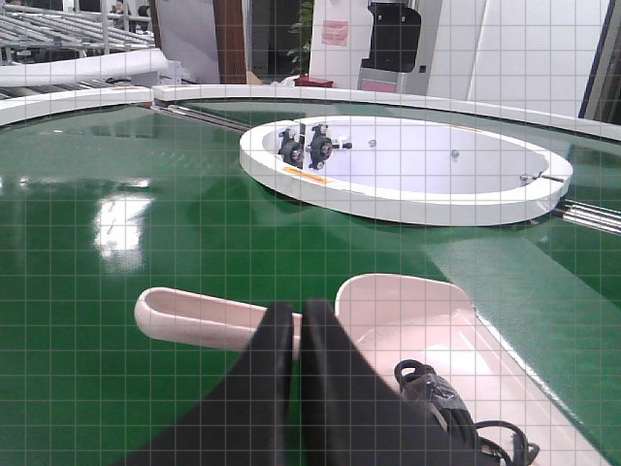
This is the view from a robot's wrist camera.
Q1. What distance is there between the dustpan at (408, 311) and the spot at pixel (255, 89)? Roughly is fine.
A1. As the crow flies, the dustpan at (408, 311) to the spot at pixel (255, 89) is 1.29 meters.

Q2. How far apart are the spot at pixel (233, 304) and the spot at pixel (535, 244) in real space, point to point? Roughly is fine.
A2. distance from the spot at pixel (233, 304) to the spot at pixel (535, 244) is roughly 0.47 meters

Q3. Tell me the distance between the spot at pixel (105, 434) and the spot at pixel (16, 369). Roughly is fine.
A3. The straight-line distance between the spot at pixel (105, 434) and the spot at pixel (16, 369) is 0.09 meters.

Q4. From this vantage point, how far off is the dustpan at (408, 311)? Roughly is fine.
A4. Measured from the camera, the dustpan at (408, 311) is 0.42 meters away.

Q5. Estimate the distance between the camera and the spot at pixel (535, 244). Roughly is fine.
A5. The picture puts the spot at pixel (535, 244) at a depth of 0.61 meters.

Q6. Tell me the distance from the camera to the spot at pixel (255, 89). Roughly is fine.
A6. The spot at pixel (255, 89) is at a depth of 1.59 meters.

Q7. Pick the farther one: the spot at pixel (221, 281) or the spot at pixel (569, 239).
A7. Between the spot at pixel (221, 281) and the spot at pixel (569, 239), the one lying at greater depth is the spot at pixel (569, 239).

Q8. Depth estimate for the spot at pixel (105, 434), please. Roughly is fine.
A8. The estimated depth of the spot at pixel (105, 434) from the camera is 0.29 meters.

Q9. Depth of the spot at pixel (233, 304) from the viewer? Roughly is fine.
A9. From the viewpoint of this photo, the spot at pixel (233, 304) is 0.29 meters away.

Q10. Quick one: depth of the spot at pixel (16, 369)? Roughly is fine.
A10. The depth of the spot at pixel (16, 369) is 0.34 meters.

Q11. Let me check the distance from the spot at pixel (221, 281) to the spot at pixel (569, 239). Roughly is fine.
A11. Measured point to point, the spot at pixel (221, 281) and the spot at pixel (569, 239) are 0.46 meters apart.

